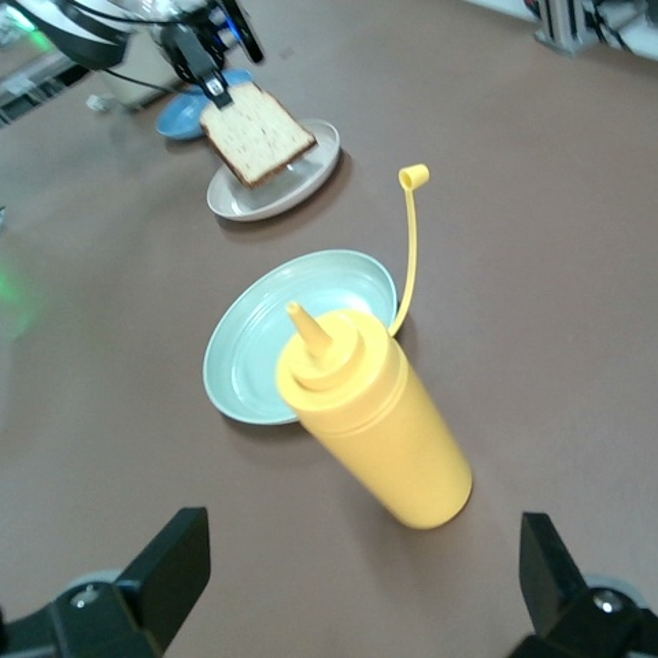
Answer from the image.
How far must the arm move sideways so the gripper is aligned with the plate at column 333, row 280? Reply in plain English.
Best guess: 5.7 cm to the left.
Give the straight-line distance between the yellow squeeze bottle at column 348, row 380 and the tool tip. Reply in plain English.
Something like 8.9 cm.
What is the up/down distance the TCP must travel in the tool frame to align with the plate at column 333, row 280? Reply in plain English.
6.7 cm up relative to the gripper axis.
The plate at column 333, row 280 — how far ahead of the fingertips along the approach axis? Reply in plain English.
About 38.2 cm.
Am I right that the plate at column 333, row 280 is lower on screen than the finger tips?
No.
